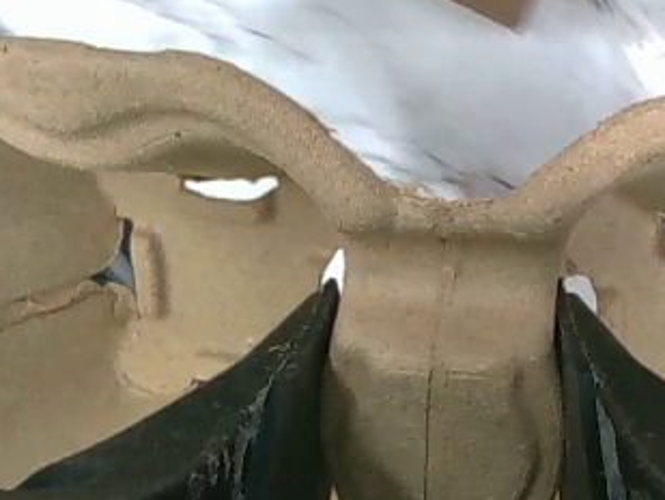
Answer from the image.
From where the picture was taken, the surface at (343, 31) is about 12.5 inches away.
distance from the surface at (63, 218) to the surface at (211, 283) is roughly 1.1 inches
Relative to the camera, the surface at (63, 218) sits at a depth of 6.5 inches.
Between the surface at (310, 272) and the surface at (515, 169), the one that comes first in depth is the surface at (310, 272).
